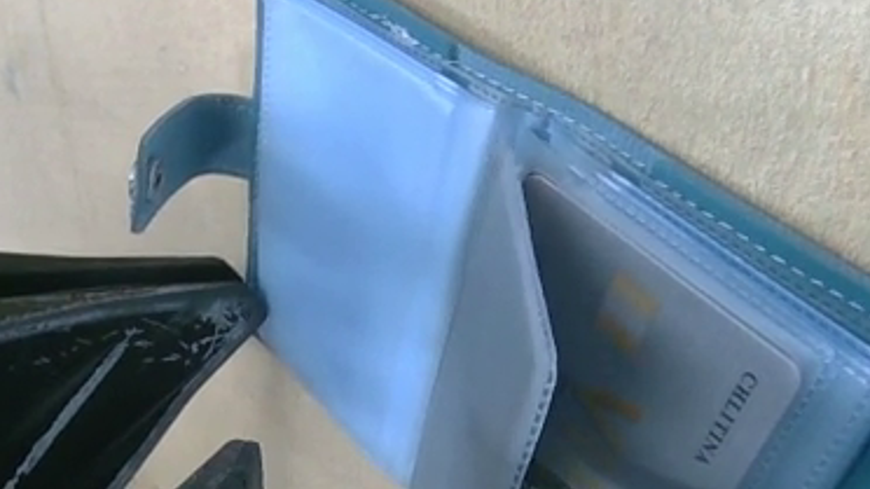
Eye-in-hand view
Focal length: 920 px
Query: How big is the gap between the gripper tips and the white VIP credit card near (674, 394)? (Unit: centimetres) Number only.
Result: 4.8
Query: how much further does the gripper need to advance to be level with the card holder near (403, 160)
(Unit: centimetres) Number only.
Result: 5.5
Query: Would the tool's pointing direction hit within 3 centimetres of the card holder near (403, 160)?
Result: yes
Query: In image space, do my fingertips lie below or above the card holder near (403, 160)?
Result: below
